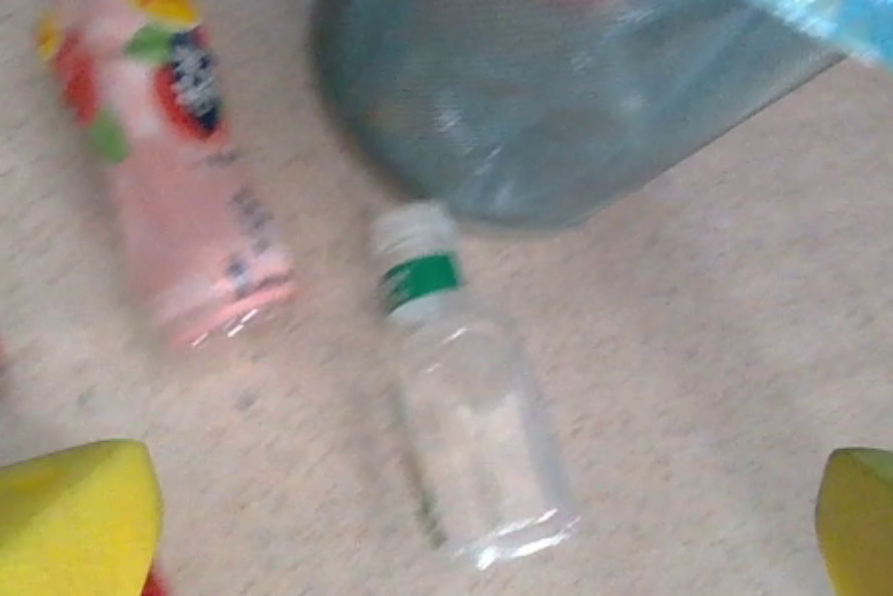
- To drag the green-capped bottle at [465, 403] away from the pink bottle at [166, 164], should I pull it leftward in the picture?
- No
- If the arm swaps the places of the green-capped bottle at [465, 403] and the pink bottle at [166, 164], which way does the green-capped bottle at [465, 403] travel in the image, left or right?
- Left
